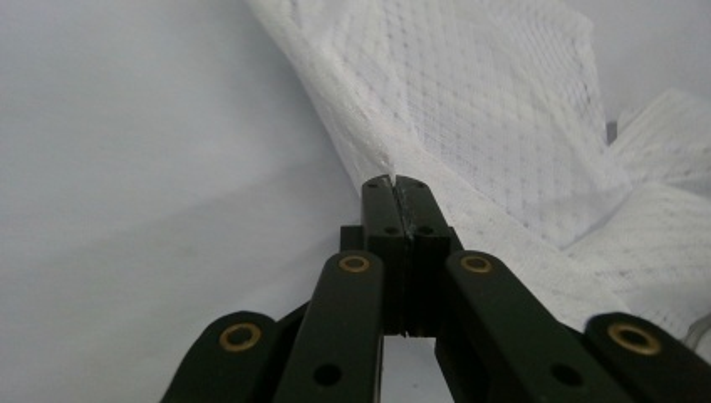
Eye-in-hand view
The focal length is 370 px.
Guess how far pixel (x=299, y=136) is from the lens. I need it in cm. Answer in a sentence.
Pixel (x=299, y=136) sits 13.7 centimeters from the camera.
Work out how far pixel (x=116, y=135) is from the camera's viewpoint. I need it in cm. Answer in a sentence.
The camera is separated from pixel (x=116, y=135) by 11.3 centimeters.
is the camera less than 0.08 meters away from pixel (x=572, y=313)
No.
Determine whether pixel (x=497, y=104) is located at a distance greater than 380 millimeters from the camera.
No.
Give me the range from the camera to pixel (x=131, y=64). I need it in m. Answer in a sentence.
Pixel (x=131, y=64) has a depth from the camera of 0.122 meters.
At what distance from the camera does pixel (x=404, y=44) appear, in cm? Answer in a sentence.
The camera sees pixel (x=404, y=44) at a depth of 18.4 centimeters.
